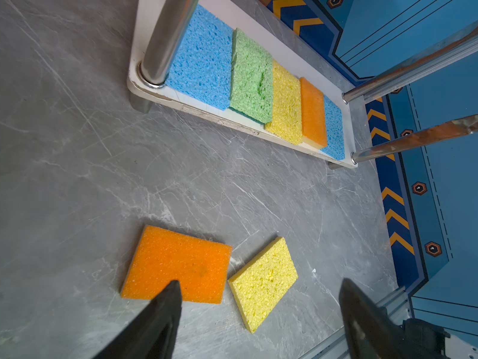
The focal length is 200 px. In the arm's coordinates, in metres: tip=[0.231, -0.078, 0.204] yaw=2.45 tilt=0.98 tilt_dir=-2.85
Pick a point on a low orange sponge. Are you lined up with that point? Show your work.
Low orange sponge: pixel (313, 113)
Going straight down, the gripper lands at: (157, 265)
Gap right in the image ~ 0.223 m
Gap up in the image ~ 0.238 m
Image right, in the arm's axes = (cos(yaw), sin(yaw)) = (cos(2.45), sin(2.45)) = (-0.770, 0.638)
Image up, in the arm's axes = (-sin(yaw), cos(yaw)) = (-0.638, -0.770)
Move = gap right * image right + gap up * image up = 0.223 * (-0.770, 0.638) + 0.238 * (-0.638, -0.770) = (-0.324, -0.041) m
Goal = tip + move = (0.231, -0.078) + (-0.324, -0.041) = (-0.093, -0.119) m
Distance to move = sqrt((-0.324)**2 + (-0.041)**2) = 0.327 m
Lined up (within 0.02 m)? 0.327 >= 0.02, so no
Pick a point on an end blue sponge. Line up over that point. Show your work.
End blue sponge: pixel (335, 130)
Going straight down, the gripper lands at: (157, 265)
Gap right in the image ~ 0.305 m
Gap up in the image ~ 0.236 m
Image right, in the arm's axes = (cos(yaw), sin(yaw)) = (cos(2.45), sin(2.45)) = (-0.770, 0.638)
Image up, in the arm's axes = (-sin(yaw), cos(yaw)) = (-0.638, -0.770)
Move = gap right * image right + gap up * image up = 0.305 * (-0.770, 0.638) + 0.236 * (-0.638, -0.770) = (-0.385, 0.013) m
Goal = tip + move = (0.231, -0.078) + (-0.385, 0.013) = (-0.154, -0.065) m
Distance to move = sqrt((-0.385)**2 + 0.013**2) = 0.385 m
Lined up before the move (within 0.02 m)? 0.385 >= 0.02, so no
